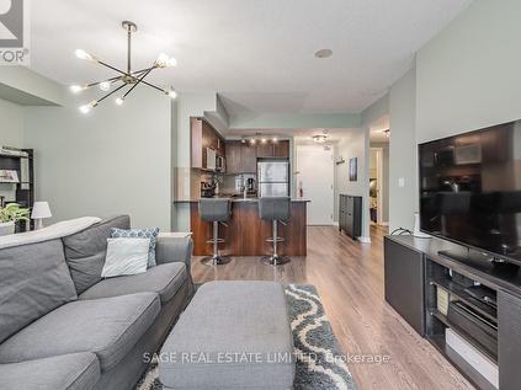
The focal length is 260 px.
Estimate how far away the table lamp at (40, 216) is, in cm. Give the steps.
Edges: (40, 201), (40, 228)
True span ≈ 35.2 cm
Apparent span = 228 − 201 = 27 px
Distance = focal length × true span ÷ apparent span = 260 × 35.2 ÷ 27 = 339.0 cm
